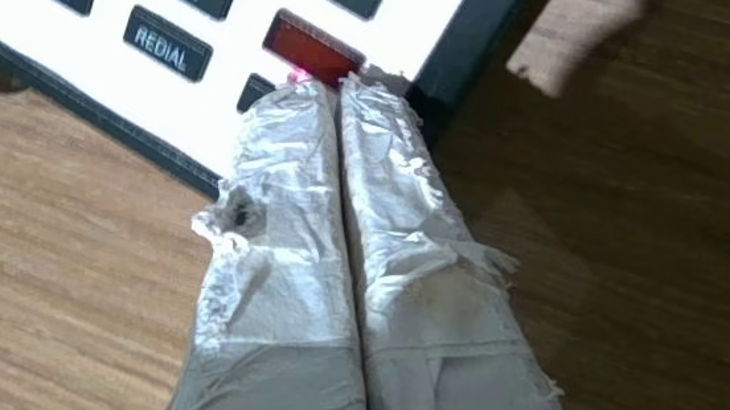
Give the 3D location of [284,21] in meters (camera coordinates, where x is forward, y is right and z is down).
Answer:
(0.124, -0.012, -0.027)

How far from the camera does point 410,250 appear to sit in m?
0.09

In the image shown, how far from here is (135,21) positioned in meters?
0.13

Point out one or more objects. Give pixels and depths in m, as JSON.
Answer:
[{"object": "red key", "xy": [312, 48], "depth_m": 0.125}]

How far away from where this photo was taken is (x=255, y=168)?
104mm

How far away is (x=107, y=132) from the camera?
0.15 metres

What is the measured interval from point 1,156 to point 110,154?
2.9 cm

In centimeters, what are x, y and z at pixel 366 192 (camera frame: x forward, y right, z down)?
(10.1, 0.0, -0.2)

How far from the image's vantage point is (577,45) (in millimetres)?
150

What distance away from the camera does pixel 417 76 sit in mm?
124

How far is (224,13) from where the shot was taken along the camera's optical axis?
0.12 m

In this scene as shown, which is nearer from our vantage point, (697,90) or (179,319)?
(697,90)

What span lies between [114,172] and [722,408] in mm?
131

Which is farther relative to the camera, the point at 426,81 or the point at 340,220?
the point at 426,81

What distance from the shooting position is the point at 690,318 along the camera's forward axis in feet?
0.55

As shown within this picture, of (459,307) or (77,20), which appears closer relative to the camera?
(459,307)

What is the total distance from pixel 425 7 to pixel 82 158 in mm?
94

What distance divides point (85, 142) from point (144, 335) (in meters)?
0.05
